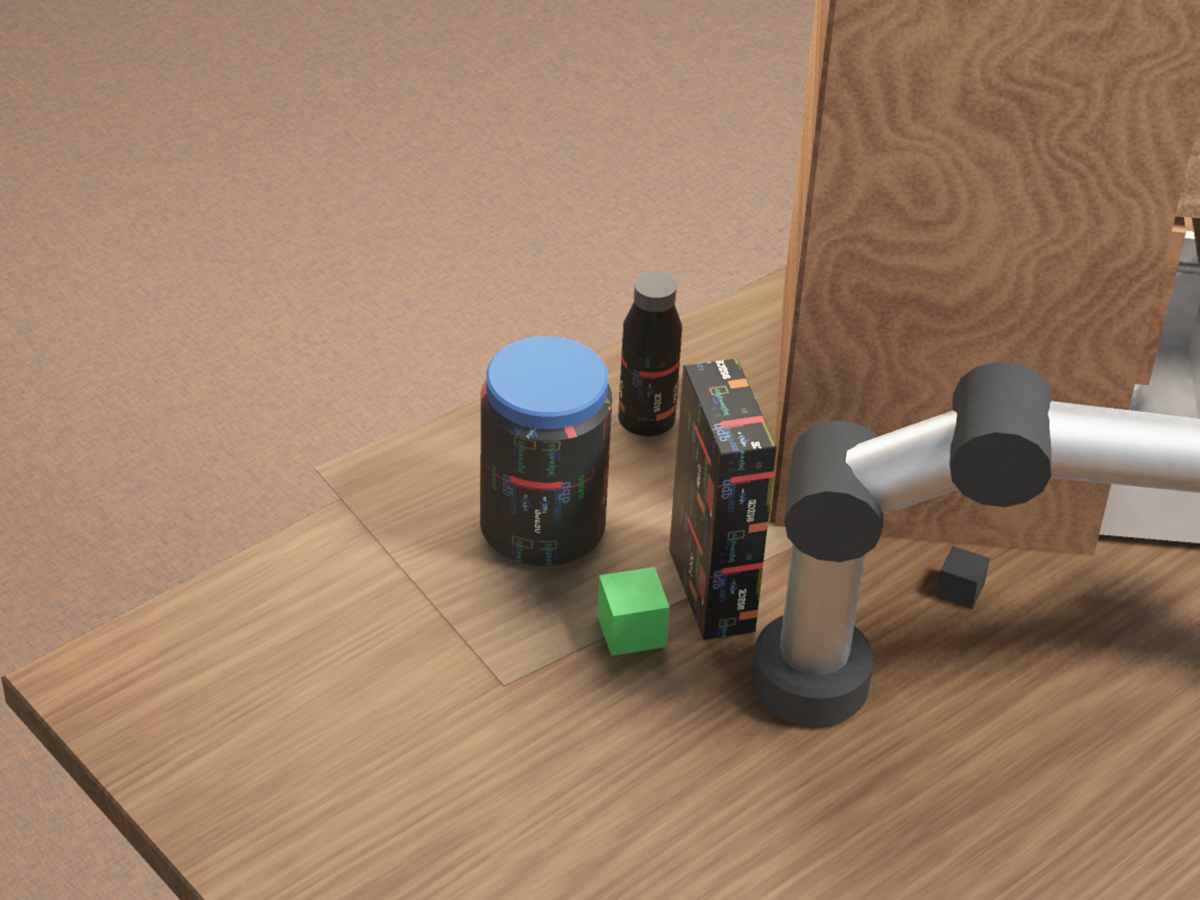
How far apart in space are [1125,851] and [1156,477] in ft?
0.78

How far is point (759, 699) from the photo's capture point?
1632 mm

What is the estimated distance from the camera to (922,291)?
5.271 feet

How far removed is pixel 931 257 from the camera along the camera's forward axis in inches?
62.51

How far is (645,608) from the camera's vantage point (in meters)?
1.64

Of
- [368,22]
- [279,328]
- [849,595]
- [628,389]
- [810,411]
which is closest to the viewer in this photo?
[849,595]

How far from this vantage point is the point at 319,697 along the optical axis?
5.334 feet

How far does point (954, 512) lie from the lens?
1.73 metres

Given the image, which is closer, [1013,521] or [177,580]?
[1013,521]

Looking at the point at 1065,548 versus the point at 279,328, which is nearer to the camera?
the point at 1065,548

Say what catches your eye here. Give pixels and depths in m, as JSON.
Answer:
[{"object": "box", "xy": [721, 497], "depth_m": 1.585}, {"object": "jar", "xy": [544, 451], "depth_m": 1.641}]

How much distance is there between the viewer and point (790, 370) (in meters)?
1.67

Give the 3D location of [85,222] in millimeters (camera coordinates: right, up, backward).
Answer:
(-687, 304, -3338)

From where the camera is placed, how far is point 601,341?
3.19 m

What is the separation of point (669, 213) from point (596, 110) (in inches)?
10.18

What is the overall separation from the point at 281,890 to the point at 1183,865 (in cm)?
55.6

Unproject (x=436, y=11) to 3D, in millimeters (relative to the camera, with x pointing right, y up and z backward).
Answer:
(-245, 658, -3749)

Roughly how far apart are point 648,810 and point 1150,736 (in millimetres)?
336
